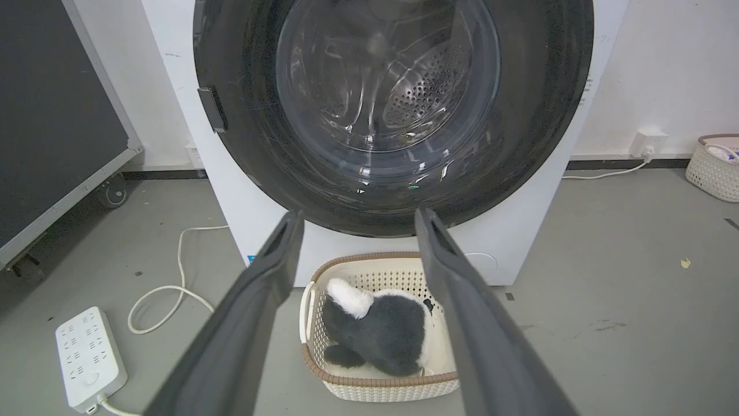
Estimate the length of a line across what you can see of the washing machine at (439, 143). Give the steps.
Physical size ~ 59.5 cm
Edges: (194, 143), (574, 143)
Apparent size = 574 - 194 = 380 px
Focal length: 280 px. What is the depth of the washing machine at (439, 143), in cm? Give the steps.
Depth = focal length * physical size / apparent size = 280 * 59.5 / 380 = 43.8 cm
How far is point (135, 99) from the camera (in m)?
0.966
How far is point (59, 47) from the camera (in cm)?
74.5
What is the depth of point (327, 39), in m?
0.380
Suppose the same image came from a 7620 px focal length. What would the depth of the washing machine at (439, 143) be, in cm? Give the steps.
Depth = focal length * physical size / apparent size = 7620 * 59.5 / 380 = 1193.1 cm
